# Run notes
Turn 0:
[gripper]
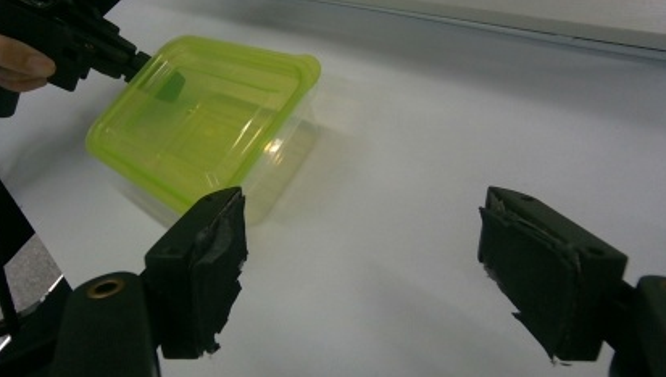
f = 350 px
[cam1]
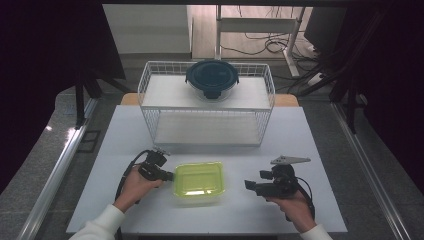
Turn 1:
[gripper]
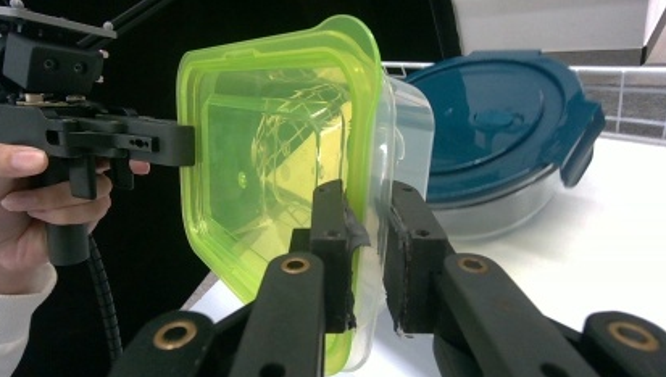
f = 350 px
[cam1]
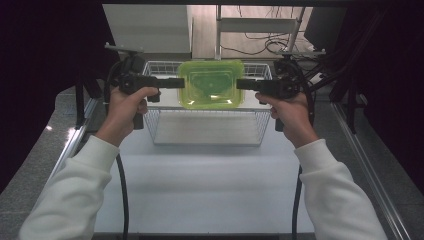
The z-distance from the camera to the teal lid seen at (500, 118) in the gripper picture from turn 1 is 20.9 cm.
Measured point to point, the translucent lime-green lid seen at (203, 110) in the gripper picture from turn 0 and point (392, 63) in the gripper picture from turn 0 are 13.3 cm apart.
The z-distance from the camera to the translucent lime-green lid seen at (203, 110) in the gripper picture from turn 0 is 23.0 cm.
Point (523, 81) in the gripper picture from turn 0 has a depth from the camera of 20.6 cm.
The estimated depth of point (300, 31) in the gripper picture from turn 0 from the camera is 30.2 cm.
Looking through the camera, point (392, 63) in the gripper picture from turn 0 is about 24.8 cm away.
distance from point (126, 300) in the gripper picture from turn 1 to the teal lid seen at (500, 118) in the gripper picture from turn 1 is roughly 133.2 cm
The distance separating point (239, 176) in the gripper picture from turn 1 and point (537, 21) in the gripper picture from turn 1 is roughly 175.4 cm.
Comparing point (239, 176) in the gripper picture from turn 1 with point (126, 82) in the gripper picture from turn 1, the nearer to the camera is point (239, 176) in the gripper picture from turn 1.
